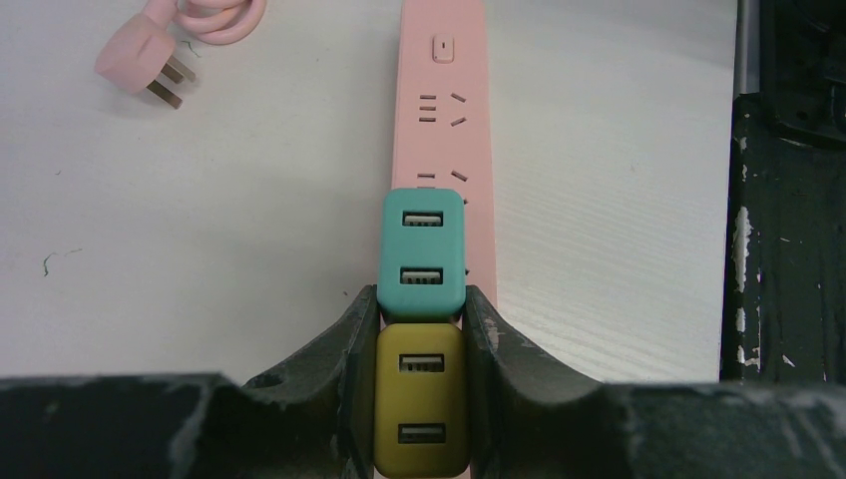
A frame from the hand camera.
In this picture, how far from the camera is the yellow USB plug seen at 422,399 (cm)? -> 11.3
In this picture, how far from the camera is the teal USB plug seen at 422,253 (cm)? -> 12.6
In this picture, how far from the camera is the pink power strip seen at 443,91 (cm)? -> 20.3
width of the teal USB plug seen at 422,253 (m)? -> 0.025
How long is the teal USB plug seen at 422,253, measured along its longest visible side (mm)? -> 40
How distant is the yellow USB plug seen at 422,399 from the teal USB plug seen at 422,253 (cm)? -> 4.0
